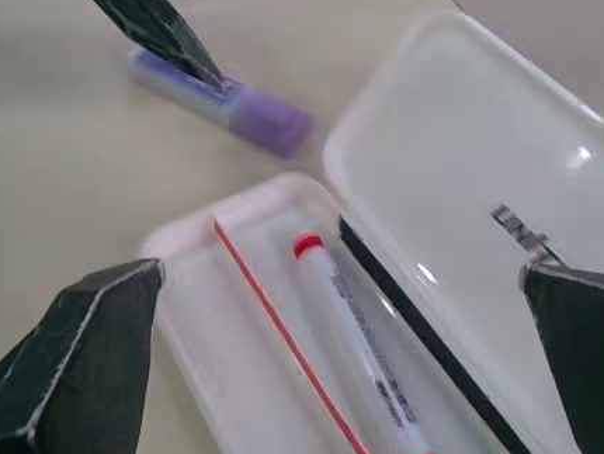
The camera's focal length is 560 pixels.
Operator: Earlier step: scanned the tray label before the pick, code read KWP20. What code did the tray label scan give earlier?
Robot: KWP20
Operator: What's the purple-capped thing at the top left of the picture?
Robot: A marker or highlighter
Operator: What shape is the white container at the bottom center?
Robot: It's a shallow rectangle with rounded corners.
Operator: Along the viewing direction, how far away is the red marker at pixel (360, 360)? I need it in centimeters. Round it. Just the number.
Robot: 22
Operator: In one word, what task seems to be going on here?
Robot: Sorting
